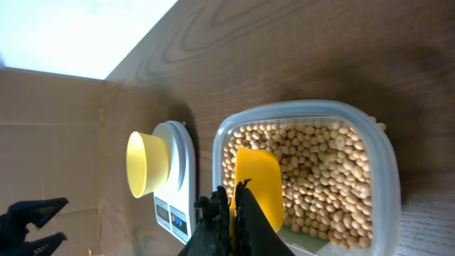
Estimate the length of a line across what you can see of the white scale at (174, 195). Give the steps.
Real size ≈ 21.9 cm
Opposite edges: (173, 121), (175, 236)
Size in pixels = √((175 − 173)² + (236 − 121)²) = 115 px
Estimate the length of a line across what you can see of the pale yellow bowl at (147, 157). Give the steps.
Real size ≈ 10.0 cm
Opposite edges: (147, 134), (147, 193)
Size in pixels = 193 − 134 = 59 px
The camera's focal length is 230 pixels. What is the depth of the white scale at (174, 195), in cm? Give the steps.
Distance = focal length × real size / size in pixels = 230 × 21.9 / 115 = 43.8 cm
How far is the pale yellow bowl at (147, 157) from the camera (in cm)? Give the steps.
Distance = focal length × real size / size in pixels = 230 × 10.0 / 59 = 39.0 cm
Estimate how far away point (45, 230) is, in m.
0.950
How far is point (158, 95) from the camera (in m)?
0.557
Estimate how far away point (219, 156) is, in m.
0.242
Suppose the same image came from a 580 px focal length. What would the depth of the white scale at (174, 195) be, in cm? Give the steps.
Distance = focal length × real size / size in pixels = 580 × 21.9 / 115 = 110.5 cm
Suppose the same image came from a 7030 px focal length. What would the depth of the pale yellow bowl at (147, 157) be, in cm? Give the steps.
Distance = focal length × real size / size in pixels = 7030 × 10.0 / 59 = 1191.5 cm
